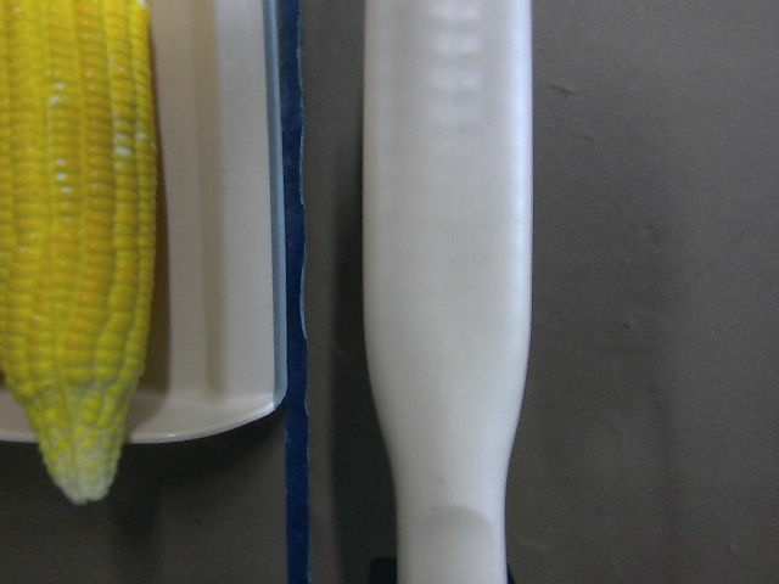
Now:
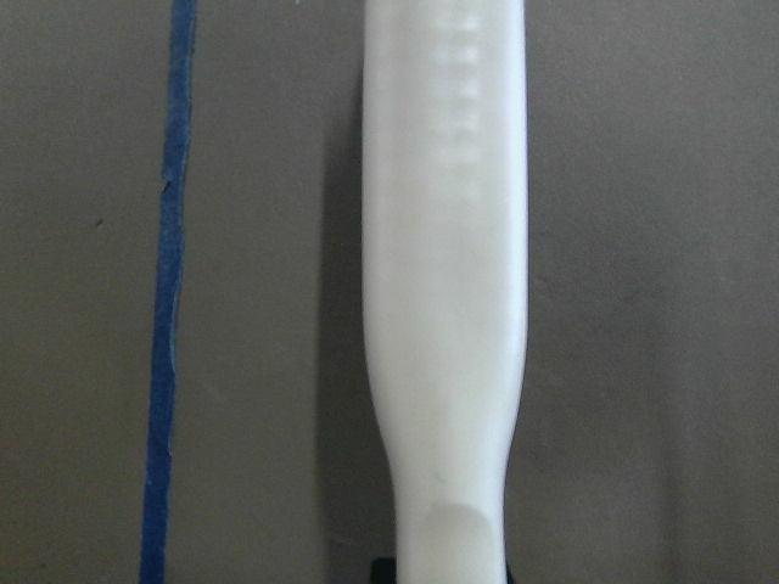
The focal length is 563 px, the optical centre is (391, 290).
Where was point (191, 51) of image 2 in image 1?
[299, 43]
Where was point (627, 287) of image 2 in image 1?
[731, 229]
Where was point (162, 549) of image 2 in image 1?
[306, 500]
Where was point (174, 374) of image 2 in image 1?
[306, 341]
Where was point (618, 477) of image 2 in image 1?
[734, 410]
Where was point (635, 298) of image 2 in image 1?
[740, 239]
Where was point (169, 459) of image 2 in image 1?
[307, 418]
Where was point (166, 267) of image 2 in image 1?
[291, 244]
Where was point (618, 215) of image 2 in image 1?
[719, 161]
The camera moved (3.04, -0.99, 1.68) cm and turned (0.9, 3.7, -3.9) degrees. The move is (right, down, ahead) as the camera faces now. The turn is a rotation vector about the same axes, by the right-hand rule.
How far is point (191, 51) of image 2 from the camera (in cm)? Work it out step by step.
In image 1: (299, 43)
Lens distortion: small
With the camera's turn undone = (299, 43) rotated by (-0.9, -3.7, 3.9) degrees = (279, 44)
Shift in x = 279 - 191 = 88 px
Pixels from centre = 279 - 391 = -112 px
Depth = (focal length × move right - pixels from centre × move ahead) / shift = (563 × 3.04 - (-112) × 1.68) / 88 = (1711.52 - (-188.16)) / 88 = 1899.68 / 88 = 21.6 cm
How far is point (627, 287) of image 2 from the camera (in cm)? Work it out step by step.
In image 1: (731, 229)
Lens distortion: small
With the camera's turn undone = (731, 229) rotated by (-0.9, -3.7, 3.9) degrees = (686, 261)
Shift in x = 686 - 627 = 59 px
Pixels from centre = 686 - 391 = 295 px
Depth = (focal length × move right - pixels from centre × move ahead) / shift = (563 × 3.04 - 295 × 1.68) / 59 = (1711.52 - 495.6) / 59 = 1215.92 / 59 = 20.6 cm
